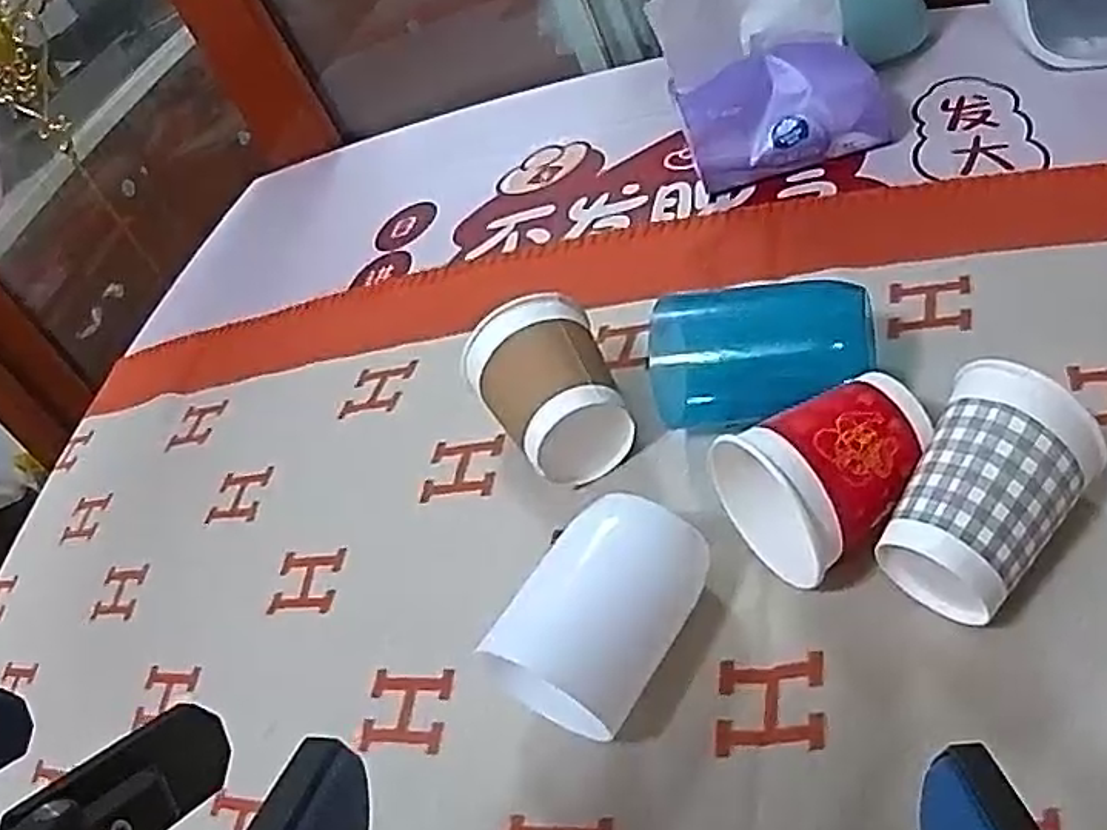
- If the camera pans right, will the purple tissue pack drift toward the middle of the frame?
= yes
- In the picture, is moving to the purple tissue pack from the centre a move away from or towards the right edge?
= towards
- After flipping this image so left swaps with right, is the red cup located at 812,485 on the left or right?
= left
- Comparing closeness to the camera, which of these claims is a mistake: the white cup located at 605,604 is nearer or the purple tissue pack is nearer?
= the purple tissue pack is nearer
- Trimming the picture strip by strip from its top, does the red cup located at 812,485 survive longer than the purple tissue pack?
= yes
